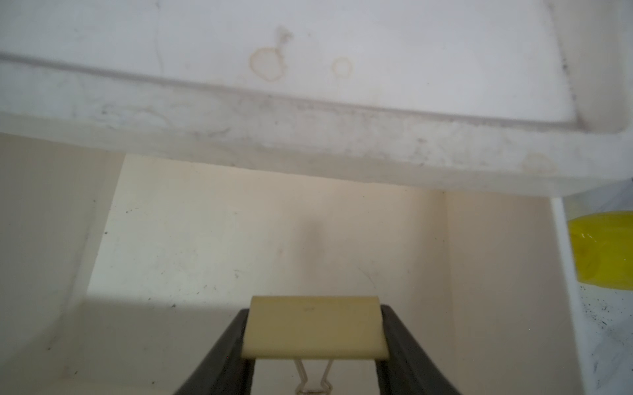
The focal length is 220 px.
| range to the pale yellow clip @ (315, 328) from gripper tips | 0.021 meters. |
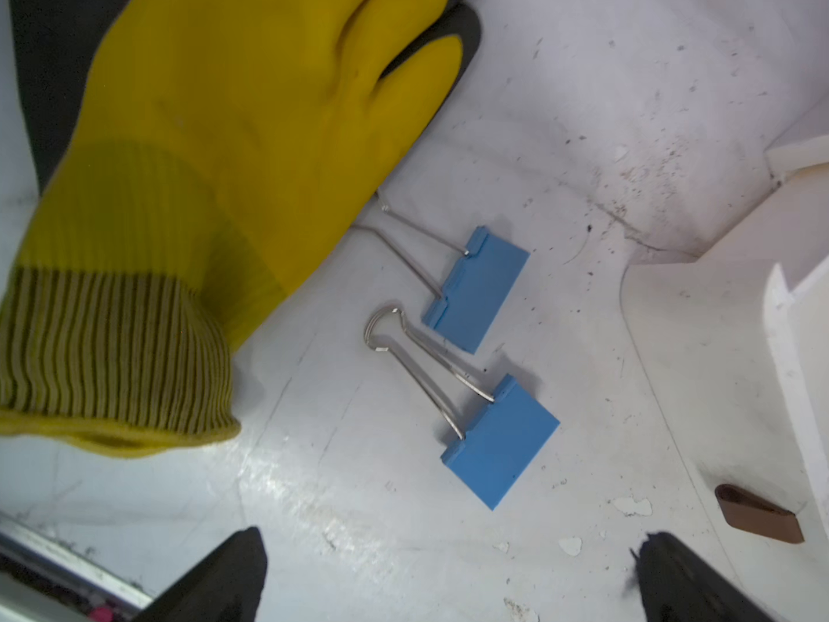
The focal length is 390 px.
| range to the yellow glove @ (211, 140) from gripper tips | 0.140 meters. |
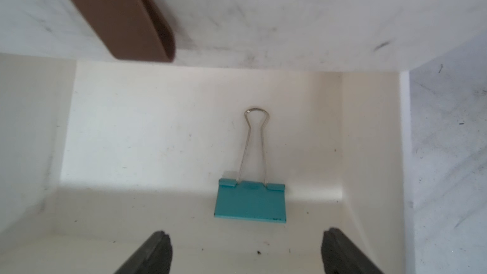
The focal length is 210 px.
| range to the white plastic drawer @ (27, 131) from gripper tips | 0.164 meters. |
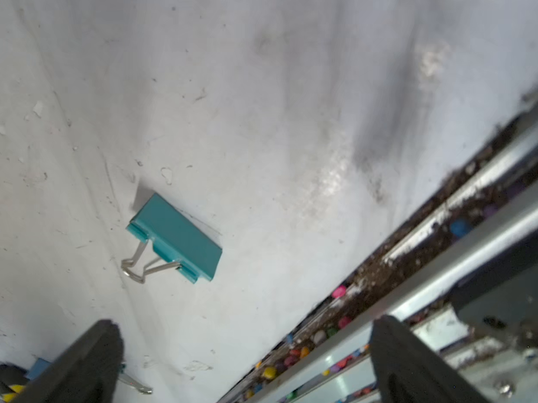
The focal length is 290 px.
| range to the teal binder clip @ (177, 237) from gripper tips | 0.072 meters. |
